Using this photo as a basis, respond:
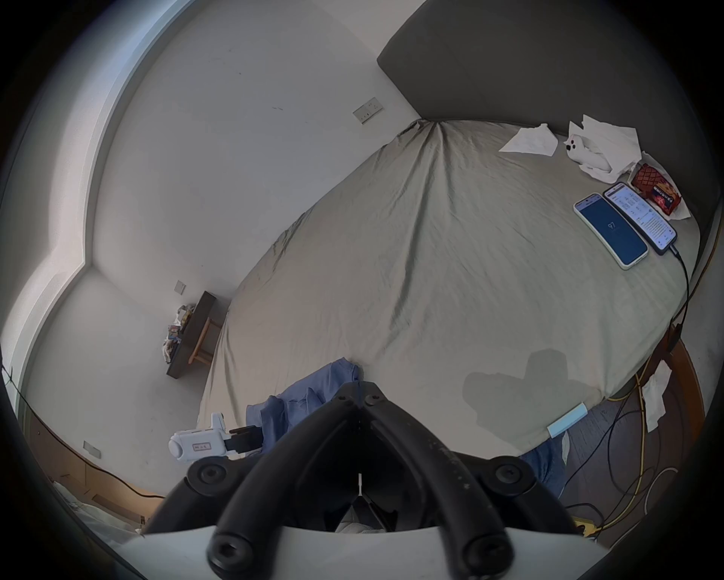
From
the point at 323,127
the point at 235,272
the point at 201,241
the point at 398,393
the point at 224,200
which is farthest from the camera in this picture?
the point at 235,272

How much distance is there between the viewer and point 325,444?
0.198 feet

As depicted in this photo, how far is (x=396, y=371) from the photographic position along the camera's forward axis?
326 mm

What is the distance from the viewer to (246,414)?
53.2 centimetres

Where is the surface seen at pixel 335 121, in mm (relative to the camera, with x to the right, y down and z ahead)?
(-161, -1030, 1037)

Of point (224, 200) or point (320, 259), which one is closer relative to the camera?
point (320, 259)

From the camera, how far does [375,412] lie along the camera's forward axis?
7.6 cm

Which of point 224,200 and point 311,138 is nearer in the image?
point 311,138

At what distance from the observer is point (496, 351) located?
0.24 metres

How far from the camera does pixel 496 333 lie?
252 mm

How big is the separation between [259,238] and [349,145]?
92.7 centimetres

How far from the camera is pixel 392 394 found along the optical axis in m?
0.31

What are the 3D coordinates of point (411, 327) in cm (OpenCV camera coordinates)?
(8.3, 6.3, 35.4)

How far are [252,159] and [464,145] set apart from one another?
123.4cm

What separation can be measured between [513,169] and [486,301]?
35.2 cm

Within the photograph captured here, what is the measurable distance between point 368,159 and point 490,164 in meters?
0.97

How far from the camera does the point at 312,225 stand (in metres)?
1.10

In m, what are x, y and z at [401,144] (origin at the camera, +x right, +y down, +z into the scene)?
(0.210, -0.793, 0.975)

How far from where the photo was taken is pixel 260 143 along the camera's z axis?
104.2 centimetres

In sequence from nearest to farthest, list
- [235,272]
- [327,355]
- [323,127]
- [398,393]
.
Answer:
[398,393], [327,355], [323,127], [235,272]

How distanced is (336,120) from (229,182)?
81.6 centimetres

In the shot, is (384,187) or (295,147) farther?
(295,147)

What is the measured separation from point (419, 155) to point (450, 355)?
30.74 inches
